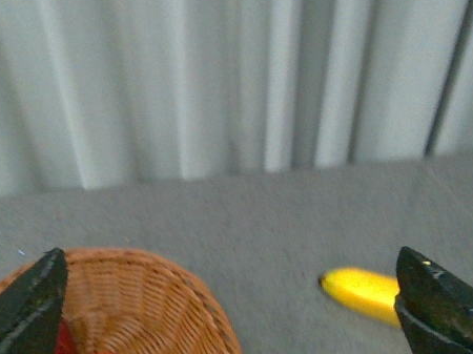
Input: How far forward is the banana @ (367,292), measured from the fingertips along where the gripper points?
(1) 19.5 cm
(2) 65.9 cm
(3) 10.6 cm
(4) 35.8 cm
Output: 1
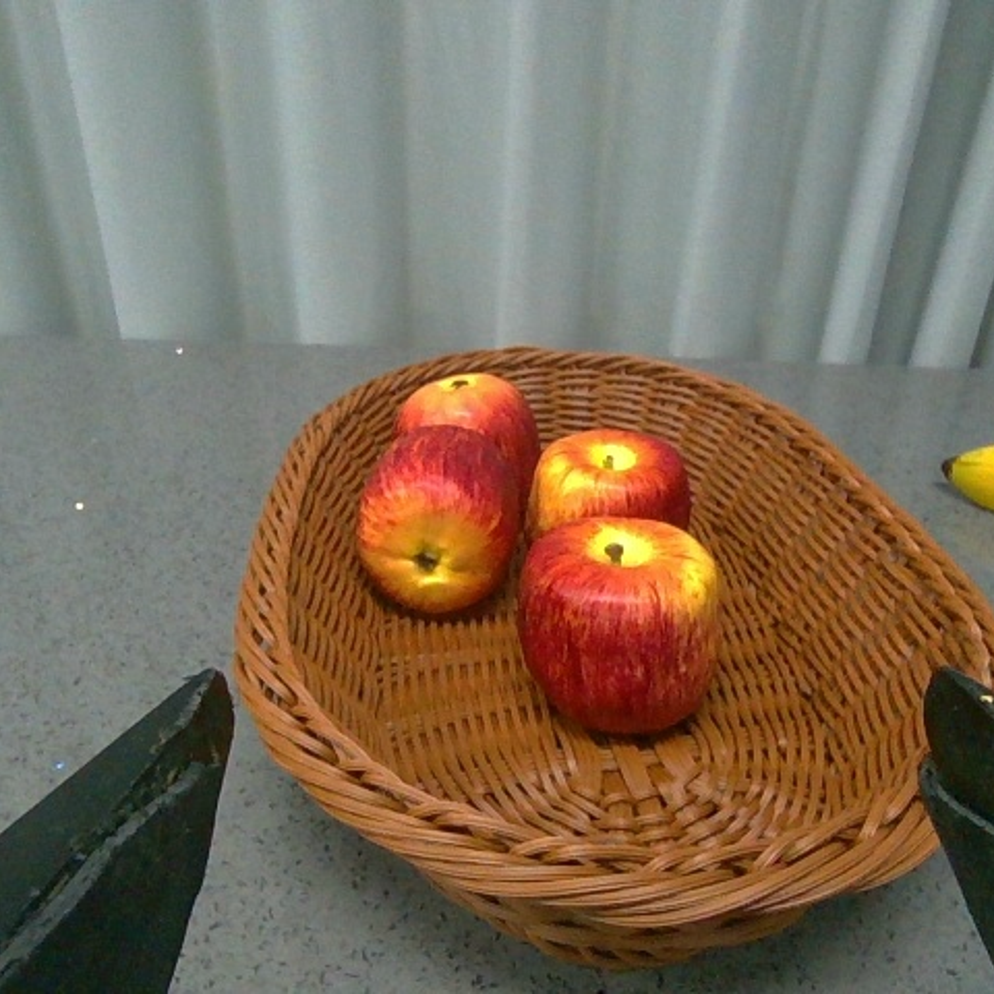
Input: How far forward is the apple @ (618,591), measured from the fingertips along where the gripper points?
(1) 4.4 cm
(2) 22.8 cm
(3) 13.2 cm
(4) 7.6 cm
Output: 3
